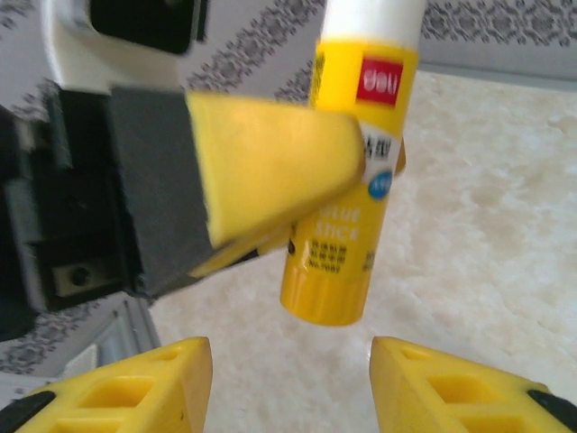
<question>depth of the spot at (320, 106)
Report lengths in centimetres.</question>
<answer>Somewhere near 8.3 centimetres.</answer>
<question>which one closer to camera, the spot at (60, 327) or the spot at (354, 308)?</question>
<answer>The spot at (354, 308) is closer to the camera.</answer>
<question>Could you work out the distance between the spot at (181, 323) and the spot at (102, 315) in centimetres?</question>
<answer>About 22.2 centimetres, straight-line.</answer>
